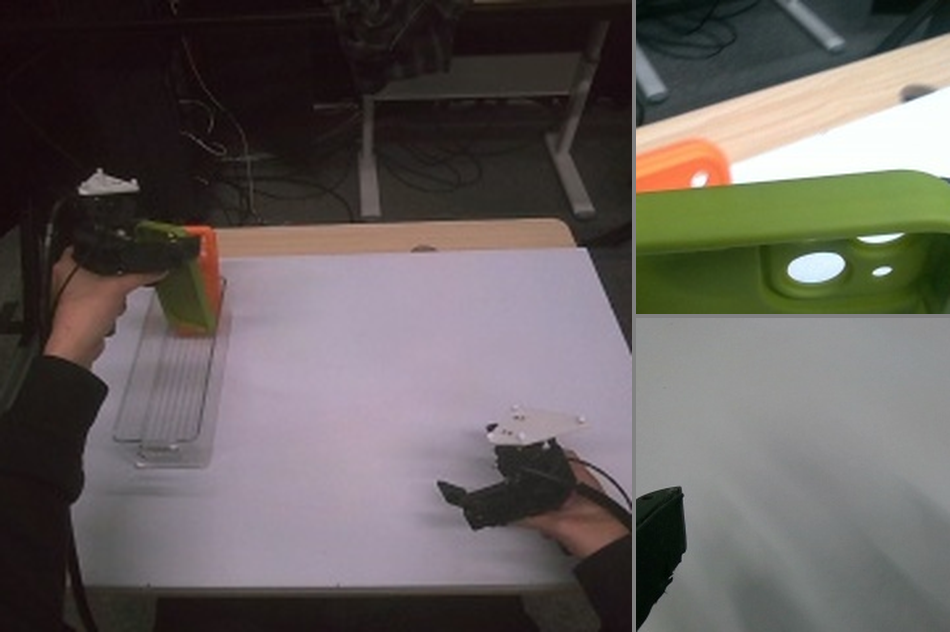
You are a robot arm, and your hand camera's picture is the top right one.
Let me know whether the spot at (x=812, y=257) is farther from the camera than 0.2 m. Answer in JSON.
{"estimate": true}
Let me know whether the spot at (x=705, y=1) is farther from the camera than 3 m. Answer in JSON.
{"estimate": false}
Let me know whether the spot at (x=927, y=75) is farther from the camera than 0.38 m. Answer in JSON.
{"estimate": true}
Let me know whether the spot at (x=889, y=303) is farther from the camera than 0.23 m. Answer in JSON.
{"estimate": false}
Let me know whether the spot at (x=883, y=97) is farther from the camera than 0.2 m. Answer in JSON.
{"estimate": true}
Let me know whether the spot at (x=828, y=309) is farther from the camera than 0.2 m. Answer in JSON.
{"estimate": false}
